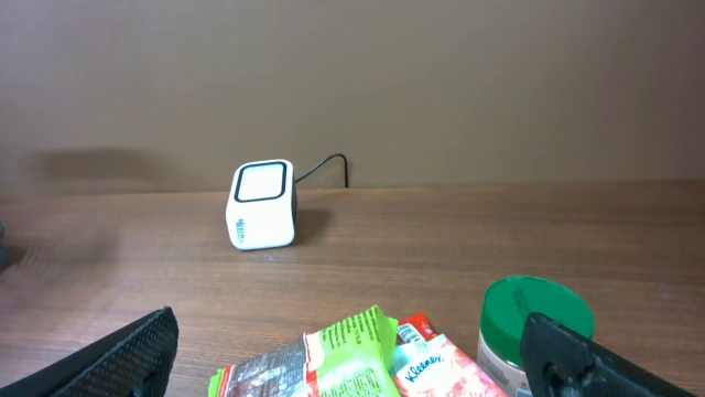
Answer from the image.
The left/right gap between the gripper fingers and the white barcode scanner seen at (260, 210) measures 0.119 m to the left.
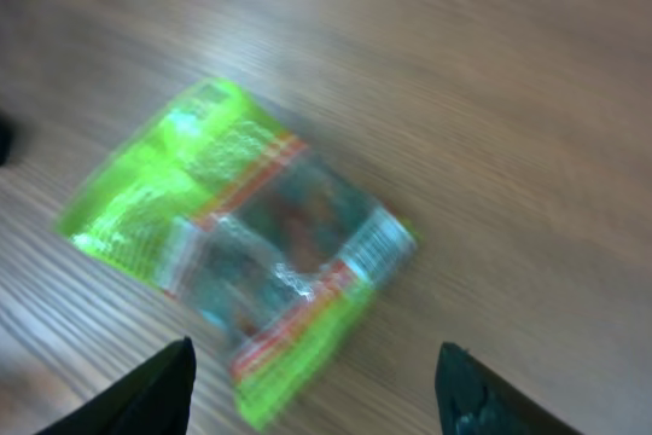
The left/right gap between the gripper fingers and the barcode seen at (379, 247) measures 0.034 m to the right.
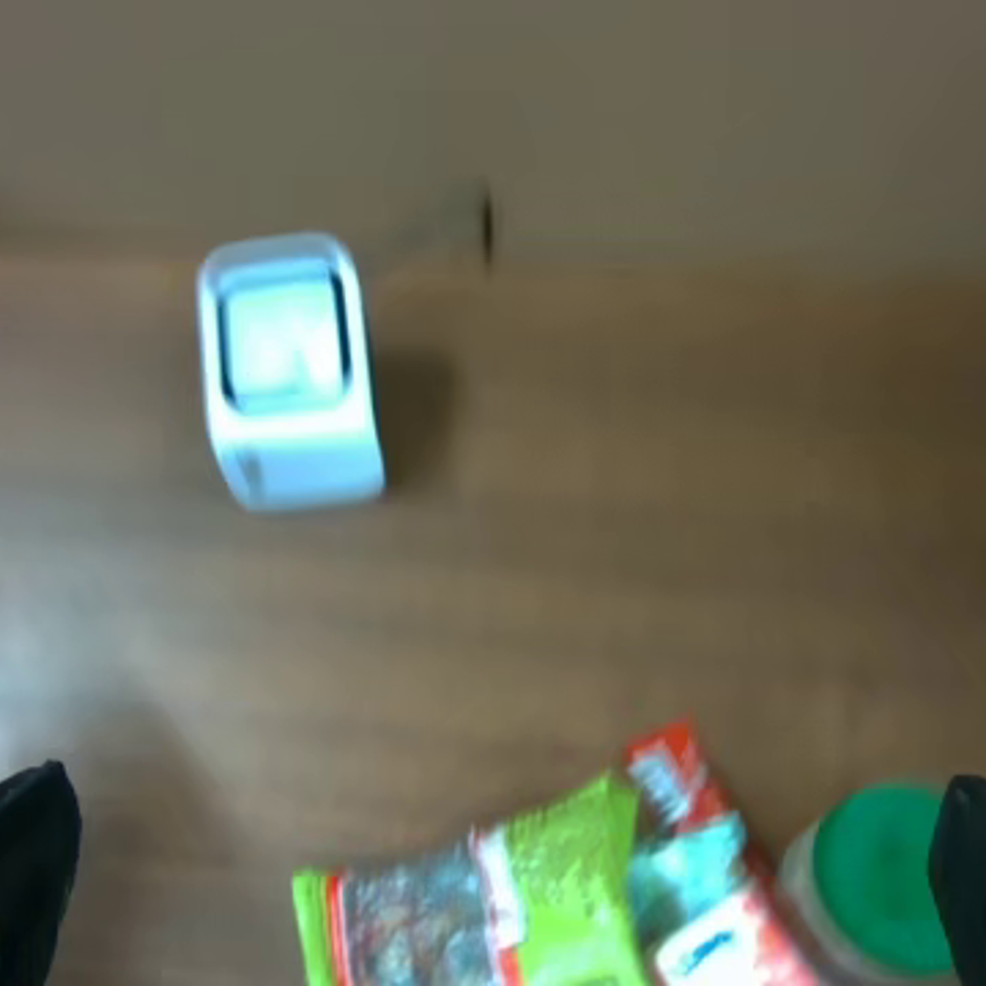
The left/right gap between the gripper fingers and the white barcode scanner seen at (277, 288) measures 0.127 m to the left.
